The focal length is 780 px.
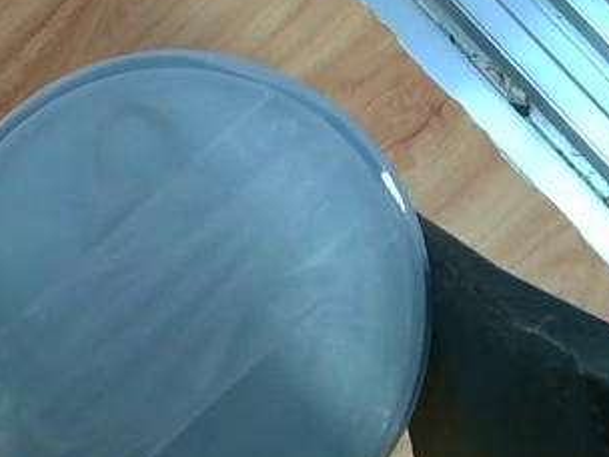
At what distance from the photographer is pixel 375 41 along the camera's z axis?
0.201 m

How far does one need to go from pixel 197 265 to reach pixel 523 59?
14.9 centimetres

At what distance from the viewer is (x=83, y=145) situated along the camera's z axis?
10.5 cm

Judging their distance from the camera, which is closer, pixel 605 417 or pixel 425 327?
pixel 605 417

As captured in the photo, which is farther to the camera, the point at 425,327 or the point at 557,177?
the point at 557,177

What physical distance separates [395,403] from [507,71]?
0.137 m

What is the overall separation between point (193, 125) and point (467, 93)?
0.417 feet

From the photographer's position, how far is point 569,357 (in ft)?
0.274

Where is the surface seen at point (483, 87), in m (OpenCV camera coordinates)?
(0.049, -0.039, 0.219)

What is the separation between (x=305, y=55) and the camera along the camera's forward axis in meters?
0.200

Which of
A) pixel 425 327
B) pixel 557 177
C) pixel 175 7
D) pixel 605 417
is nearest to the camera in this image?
pixel 605 417

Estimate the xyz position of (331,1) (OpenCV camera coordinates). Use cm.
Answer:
(0.7, -5.9, 20.0)

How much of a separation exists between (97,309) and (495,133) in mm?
142

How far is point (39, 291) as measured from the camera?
0.342 feet

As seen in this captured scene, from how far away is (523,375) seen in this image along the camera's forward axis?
87 millimetres

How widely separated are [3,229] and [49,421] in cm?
2.6

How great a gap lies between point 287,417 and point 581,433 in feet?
0.142

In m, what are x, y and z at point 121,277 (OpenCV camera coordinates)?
(-0.025, 0.007, 0.105)

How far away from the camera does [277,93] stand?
11.0cm

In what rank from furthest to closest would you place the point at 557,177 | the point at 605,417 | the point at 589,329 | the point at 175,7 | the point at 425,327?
the point at 557,177, the point at 175,7, the point at 425,327, the point at 589,329, the point at 605,417

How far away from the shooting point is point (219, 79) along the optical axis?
0.109 metres

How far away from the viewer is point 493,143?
0.672 feet

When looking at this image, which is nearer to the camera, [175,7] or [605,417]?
[605,417]
